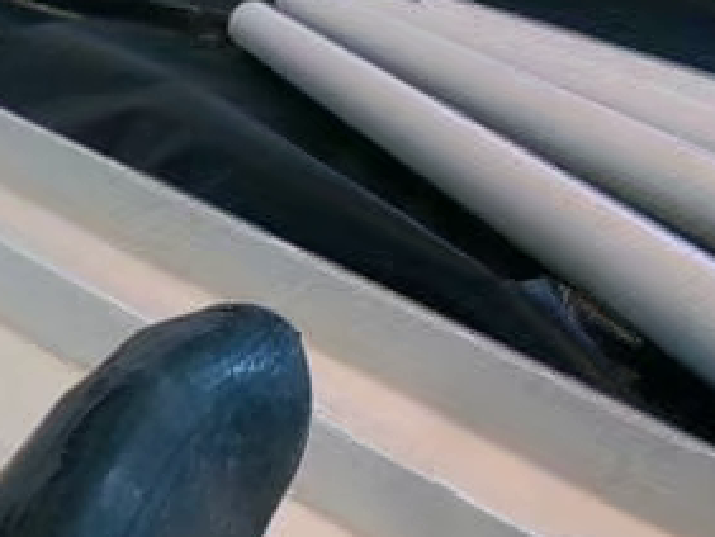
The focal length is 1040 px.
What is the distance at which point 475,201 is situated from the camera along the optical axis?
408mm

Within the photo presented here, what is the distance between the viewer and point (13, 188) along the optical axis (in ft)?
1.208

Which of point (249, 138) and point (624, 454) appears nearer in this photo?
point (624, 454)

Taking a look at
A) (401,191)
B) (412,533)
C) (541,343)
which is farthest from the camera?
(401,191)

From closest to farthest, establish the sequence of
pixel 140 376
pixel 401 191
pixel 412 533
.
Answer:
pixel 140 376
pixel 412 533
pixel 401 191

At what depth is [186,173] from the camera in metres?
0.383

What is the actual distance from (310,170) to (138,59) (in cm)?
13.0

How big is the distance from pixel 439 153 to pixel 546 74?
0.091 metres

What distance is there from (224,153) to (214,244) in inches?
2.85

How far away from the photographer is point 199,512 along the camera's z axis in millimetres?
78

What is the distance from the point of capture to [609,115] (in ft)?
1.419

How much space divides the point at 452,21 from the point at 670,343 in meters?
0.254

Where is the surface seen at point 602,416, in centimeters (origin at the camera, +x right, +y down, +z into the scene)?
(6.5, 3.9, 26.4)

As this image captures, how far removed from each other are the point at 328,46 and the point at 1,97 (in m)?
0.147

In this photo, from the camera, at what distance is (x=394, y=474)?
0.814ft

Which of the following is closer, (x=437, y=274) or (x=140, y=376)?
(x=140, y=376)

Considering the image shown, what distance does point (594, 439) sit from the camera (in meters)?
0.262

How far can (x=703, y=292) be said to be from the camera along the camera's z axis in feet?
1.091

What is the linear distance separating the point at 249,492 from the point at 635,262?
28.5 centimetres

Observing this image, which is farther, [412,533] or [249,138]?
[249,138]

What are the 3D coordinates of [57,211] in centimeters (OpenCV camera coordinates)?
(-9.7, -1.9, 35.7)

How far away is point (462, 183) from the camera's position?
41.2 centimetres

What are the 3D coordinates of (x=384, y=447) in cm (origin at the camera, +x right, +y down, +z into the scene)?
(0.8, 4.6, 26.7)
